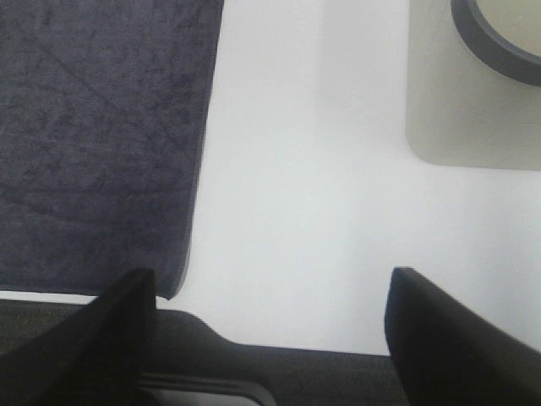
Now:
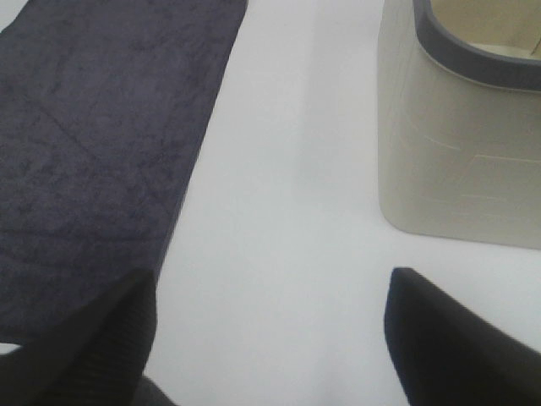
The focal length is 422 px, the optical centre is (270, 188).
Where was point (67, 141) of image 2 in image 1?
[75, 85]
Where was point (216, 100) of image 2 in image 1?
[222, 14]
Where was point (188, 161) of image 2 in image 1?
[202, 99]
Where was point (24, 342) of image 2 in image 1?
[87, 294]
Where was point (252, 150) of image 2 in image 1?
[267, 77]
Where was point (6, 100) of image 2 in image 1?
[2, 38]
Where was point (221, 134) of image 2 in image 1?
[232, 61]
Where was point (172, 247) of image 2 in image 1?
[200, 196]
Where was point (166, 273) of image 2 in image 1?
[198, 223]
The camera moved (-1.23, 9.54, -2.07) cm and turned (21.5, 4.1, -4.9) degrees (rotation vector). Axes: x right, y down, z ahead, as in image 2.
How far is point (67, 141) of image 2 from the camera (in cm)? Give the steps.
Match in image 1: (75, 85)
Lens distortion: small
Without the rotation = (75, 85) rotated by (-21.5, -4.1, 4.9) degrees = (46, 227)
Shift in y = 227 − 141 = 86 px
Pixels from centre = 227 − 188 = 39 px
Depth = (focal length × move down − pixels from centre × move ahead) / shift = (422 × 9.54 − 39 × (-2.07)) / 86 = (4025.88 − (-80.73)) / 86 = 4106.61 / 86 = 47.8 cm
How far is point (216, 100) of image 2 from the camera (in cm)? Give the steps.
Match in image 1: (222, 14)
Lens distortion: small
Without the rotation = (222, 14) rotated by (-21.5, -4.1, 4.9) degrees = (203, 176)
Shift in y = 176 − 100 = 76 px
Pixels from centre = 176 − 188 = -12 px
Depth = (focal length × move down − pixels from centre × move ahead) / shift = (422 × 9.54 − (-12) × (-2.07)) / 76 = (4025.88 − 24.84) / 76 = 4001.04 / 76 = 52.6 cm
